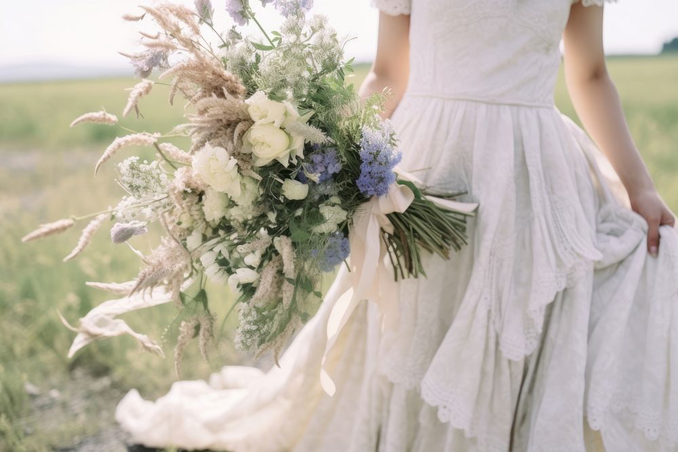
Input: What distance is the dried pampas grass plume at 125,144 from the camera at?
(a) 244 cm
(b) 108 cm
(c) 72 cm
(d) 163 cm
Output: (b)
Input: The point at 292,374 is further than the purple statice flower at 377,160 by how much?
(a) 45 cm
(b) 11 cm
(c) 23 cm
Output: (a)
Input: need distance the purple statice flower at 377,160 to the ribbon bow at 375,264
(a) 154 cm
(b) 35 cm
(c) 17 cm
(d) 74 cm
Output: (c)
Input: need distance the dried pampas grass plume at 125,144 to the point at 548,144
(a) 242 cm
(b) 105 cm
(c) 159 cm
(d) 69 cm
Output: (d)
